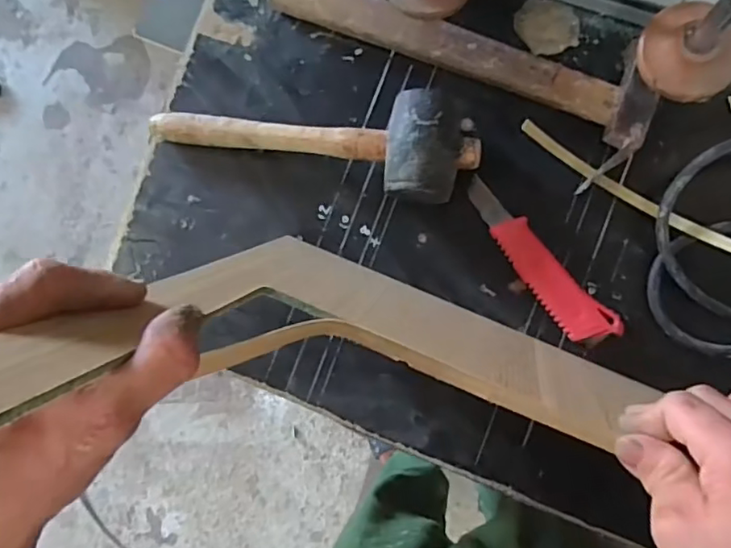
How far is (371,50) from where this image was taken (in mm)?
510

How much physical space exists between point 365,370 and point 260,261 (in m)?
0.141

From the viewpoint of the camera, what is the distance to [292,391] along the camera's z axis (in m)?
0.498

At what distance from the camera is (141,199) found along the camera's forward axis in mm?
527

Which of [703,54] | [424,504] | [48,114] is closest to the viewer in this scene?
[703,54]

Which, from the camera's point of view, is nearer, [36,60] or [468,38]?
[468,38]

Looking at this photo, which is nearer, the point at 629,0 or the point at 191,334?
the point at 191,334

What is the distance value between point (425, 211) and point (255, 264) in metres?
0.159

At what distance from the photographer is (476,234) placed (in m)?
0.485

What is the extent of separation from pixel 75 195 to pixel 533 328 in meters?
1.340

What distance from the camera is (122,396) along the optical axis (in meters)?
0.232

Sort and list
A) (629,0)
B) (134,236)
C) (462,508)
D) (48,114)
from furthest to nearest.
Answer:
1. (48,114)
2. (462,508)
3. (134,236)
4. (629,0)

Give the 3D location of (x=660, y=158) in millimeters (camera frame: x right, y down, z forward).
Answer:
(246, -97, 476)

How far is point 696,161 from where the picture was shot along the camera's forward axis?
0.425 meters

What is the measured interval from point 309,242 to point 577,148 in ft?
0.793

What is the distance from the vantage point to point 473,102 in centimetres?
49.1

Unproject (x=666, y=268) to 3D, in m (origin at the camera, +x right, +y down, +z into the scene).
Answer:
(0.239, -0.004, 0.452)

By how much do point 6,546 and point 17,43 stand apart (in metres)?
1.620

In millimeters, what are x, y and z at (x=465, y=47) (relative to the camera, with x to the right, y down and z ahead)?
(83, -187, 475)

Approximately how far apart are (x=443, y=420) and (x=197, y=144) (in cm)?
31.7

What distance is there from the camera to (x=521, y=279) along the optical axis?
1.555 feet

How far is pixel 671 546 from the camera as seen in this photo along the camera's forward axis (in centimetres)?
28.5

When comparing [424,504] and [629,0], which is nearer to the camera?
[629,0]
